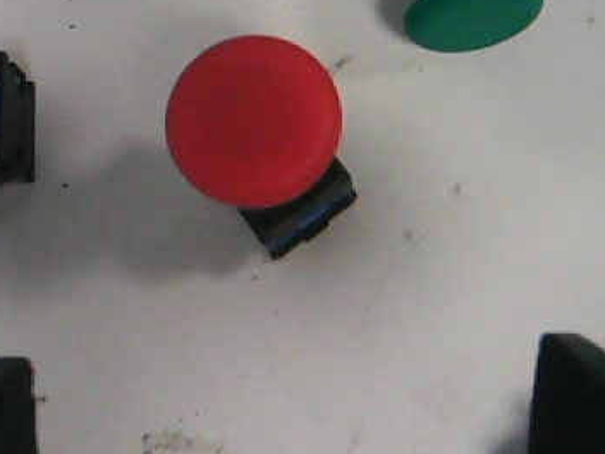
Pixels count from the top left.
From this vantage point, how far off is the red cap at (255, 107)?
Around 179 mm
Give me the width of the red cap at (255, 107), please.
Around 37 mm
